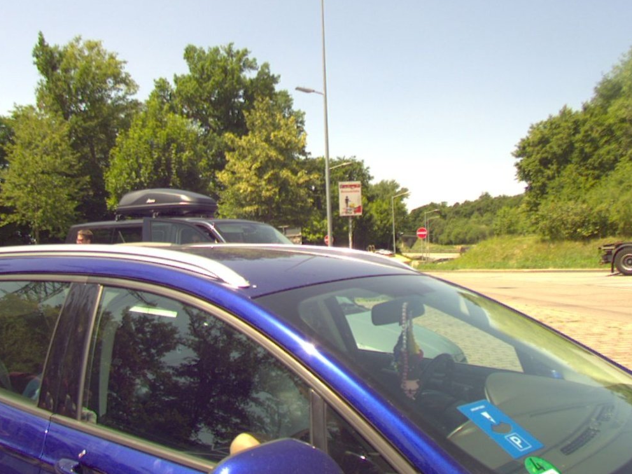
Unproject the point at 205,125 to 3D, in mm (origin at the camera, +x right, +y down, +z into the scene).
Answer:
(-12716, -12495, 71835)

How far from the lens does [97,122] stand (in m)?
49.8

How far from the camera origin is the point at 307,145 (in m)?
24.4

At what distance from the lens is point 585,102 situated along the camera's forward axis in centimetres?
5283

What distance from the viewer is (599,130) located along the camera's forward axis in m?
48.1

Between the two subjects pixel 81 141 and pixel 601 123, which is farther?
pixel 601 123

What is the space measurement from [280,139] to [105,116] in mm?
29560

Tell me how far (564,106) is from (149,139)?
32.8m

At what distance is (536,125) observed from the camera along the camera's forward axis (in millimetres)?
53304

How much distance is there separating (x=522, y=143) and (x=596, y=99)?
638 centimetres

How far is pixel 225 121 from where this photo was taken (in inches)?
2795

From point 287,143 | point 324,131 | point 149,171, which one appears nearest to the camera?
point 287,143

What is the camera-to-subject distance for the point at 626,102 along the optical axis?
1827 inches

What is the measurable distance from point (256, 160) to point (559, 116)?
34.2 meters

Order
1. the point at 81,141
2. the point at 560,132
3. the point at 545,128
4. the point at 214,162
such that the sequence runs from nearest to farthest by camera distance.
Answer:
the point at 81,141
the point at 560,132
the point at 545,128
the point at 214,162

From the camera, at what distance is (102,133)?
4812 cm

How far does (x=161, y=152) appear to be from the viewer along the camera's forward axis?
113 ft

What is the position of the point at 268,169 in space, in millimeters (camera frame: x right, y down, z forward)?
(-1881, -2514, 24350)

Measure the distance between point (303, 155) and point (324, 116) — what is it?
3.63 meters

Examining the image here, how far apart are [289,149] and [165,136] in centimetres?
1180

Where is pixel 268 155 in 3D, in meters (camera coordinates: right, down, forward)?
(-1.84, -2.95, 23.66)

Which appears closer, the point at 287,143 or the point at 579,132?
the point at 287,143

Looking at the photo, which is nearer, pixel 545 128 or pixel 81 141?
pixel 81 141
